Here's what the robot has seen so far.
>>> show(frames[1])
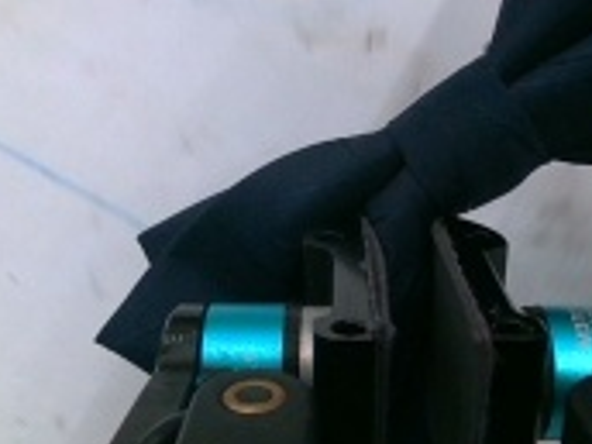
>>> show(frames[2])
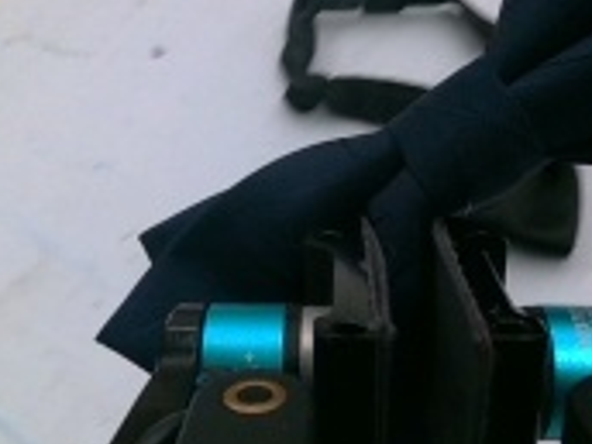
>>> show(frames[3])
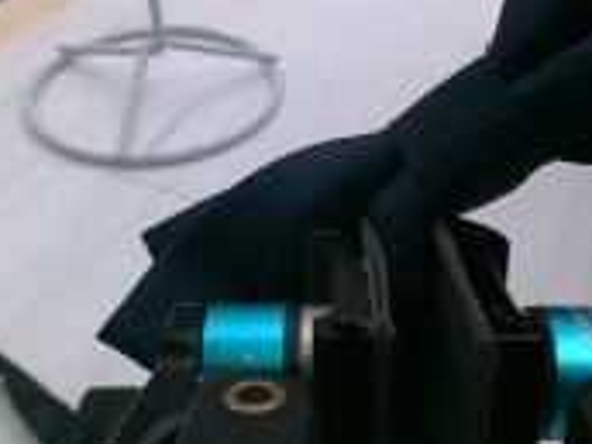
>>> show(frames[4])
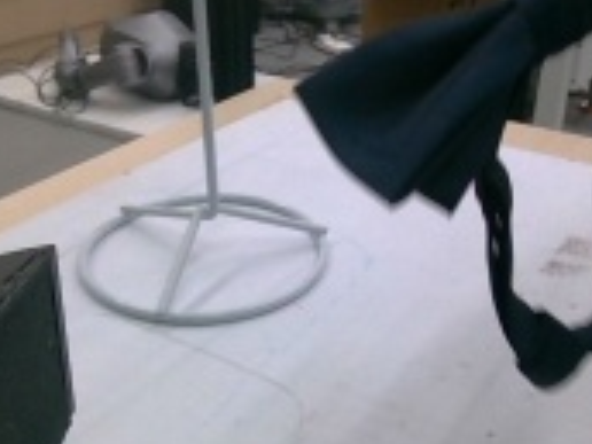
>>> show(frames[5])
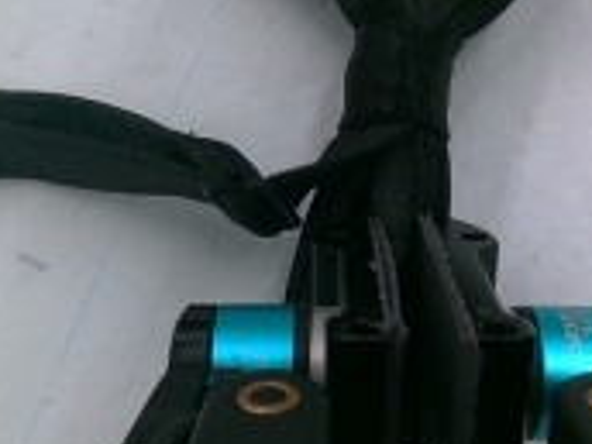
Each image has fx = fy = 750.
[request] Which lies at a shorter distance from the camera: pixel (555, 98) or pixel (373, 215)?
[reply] Pixel (373, 215)
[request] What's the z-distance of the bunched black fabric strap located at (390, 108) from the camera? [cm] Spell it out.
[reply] Ten centimetres
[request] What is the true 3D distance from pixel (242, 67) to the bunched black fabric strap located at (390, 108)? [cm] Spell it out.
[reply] Four centimetres
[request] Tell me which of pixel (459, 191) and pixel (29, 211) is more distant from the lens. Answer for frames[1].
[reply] Pixel (29, 211)
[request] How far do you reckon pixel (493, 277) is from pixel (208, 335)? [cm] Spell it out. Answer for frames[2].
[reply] Three centimetres
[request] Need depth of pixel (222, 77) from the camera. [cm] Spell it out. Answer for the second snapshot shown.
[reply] Thirty centimetres
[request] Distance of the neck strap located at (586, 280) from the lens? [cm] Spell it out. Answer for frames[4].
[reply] Forty centimetres
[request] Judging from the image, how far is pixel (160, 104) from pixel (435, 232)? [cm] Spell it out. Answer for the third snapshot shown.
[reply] Thirty-three centimetres
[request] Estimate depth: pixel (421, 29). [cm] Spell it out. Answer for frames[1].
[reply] Sixteen centimetres
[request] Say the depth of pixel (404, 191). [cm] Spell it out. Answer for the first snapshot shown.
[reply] Nine centimetres
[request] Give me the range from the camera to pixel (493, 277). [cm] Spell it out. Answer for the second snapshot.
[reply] Nine centimetres
